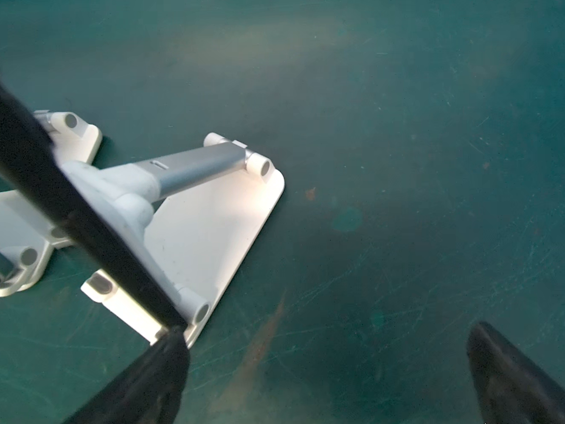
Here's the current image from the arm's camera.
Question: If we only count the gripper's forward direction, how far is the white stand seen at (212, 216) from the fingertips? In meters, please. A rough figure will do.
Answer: 0.09

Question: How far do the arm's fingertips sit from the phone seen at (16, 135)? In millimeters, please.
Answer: 100

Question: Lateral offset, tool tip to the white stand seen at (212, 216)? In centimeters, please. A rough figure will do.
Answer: left by 7

